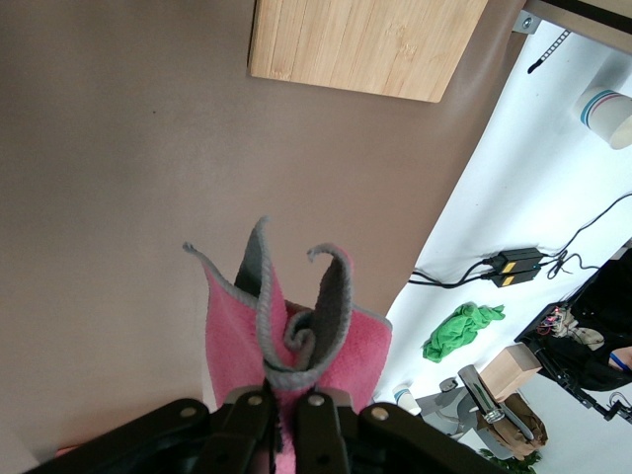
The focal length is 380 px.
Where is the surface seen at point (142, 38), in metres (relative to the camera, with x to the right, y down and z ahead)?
(-0.154, -0.177, 0.331)

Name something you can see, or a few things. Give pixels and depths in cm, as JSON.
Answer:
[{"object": "cloth", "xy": [296, 326], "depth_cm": 17.3}]

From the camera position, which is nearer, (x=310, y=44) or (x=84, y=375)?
(x=310, y=44)

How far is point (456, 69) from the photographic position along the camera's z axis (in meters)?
0.454

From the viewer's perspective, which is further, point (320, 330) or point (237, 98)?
point (237, 98)

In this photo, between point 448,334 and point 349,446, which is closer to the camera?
point 349,446

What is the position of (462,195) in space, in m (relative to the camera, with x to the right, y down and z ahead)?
(0.238, -0.077, 0.634)

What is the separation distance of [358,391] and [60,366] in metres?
0.598

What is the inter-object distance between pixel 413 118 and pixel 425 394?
1100mm

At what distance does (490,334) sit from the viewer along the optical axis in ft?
3.646

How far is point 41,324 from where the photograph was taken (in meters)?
0.510

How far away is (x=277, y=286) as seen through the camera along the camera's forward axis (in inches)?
6.81

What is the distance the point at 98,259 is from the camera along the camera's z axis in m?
0.471

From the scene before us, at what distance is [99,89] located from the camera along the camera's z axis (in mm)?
347

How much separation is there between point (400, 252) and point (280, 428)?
0.559m

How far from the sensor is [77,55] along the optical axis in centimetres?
32.4

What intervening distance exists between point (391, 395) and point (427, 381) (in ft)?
0.407

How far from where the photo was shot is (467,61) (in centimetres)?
45.2
